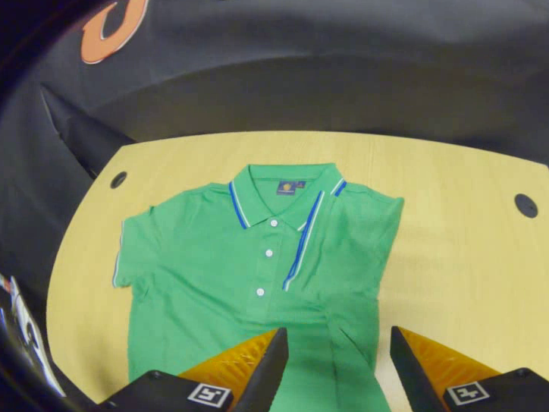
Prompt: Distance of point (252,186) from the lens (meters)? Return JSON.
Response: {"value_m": 0.367}

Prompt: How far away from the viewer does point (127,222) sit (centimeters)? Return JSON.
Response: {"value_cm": 39.5}

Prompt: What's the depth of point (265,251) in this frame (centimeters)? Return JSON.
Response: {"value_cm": 29.5}

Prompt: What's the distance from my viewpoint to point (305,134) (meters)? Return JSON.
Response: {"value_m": 0.447}

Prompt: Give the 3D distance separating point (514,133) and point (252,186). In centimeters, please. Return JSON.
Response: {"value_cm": 49.8}

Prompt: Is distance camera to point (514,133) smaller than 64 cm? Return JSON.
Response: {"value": true}

